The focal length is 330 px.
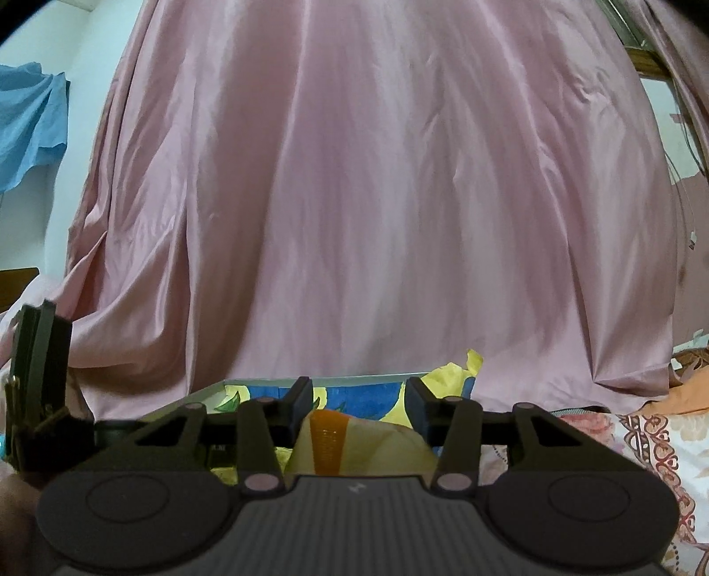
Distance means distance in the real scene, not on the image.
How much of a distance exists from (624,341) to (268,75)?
730mm

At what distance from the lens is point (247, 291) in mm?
530

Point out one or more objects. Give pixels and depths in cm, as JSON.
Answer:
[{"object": "snack packet", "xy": [354, 442], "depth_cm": 10.7}]

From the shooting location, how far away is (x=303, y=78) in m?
0.504

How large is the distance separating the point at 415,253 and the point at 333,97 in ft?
0.920

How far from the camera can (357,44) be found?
0.378 m

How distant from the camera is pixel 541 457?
59 millimetres

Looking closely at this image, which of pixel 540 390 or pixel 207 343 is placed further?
pixel 207 343

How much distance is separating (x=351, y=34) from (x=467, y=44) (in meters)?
0.182

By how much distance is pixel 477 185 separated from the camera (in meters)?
0.395

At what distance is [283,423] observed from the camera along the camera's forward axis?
9.7cm

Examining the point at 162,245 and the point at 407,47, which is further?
the point at 162,245

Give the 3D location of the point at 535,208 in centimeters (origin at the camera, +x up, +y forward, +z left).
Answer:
(14.5, 41.3, -25.7)

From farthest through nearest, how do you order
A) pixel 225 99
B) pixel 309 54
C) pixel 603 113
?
pixel 309 54 > pixel 225 99 > pixel 603 113

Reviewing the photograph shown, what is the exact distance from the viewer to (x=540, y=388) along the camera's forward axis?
412 mm

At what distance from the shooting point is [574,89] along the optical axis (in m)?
0.324

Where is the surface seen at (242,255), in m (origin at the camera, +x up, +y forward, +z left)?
(0.086, 0.510, 0.189)

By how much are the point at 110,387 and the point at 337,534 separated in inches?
20.95
